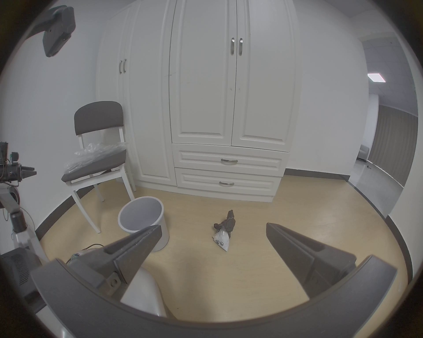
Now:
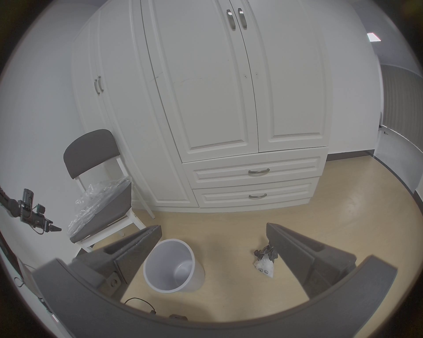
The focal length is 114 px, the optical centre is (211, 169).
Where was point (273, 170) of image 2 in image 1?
[240, 162]
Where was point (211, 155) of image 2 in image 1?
[195, 140]
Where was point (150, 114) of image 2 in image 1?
[158, 100]
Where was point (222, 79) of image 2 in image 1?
[214, 88]
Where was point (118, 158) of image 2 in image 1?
[120, 129]
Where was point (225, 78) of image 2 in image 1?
[217, 87]
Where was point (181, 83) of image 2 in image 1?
[186, 83]
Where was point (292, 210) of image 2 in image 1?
[255, 204]
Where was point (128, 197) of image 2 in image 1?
[123, 156]
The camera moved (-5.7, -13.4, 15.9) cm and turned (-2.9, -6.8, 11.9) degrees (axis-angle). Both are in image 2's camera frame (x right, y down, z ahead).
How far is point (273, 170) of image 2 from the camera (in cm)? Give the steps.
Match in image 1: (240, 162)
Lens distortion: too large to triangulate
Depth ≈ 54.9 cm
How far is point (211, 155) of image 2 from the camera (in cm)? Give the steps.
Match in image 1: (195, 140)
Lens distortion: small
With the camera's turn undone = (195, 140) rotated by (2.9, 6.8, -11.9) degrees = (202, 137)
Disparity in y = 137 - 155 = -18 px
Pixels from centre = 137 - 169 = -32 px
Depth = (focal length · move down - pixels from centre · move ahead) / disparity = (114 · (-13.4) - (-32) · 15.9) / (-18) = (-1527.6 - (-508.8)) / (-18) = -1018.8 / (-18) = 56.6 cm
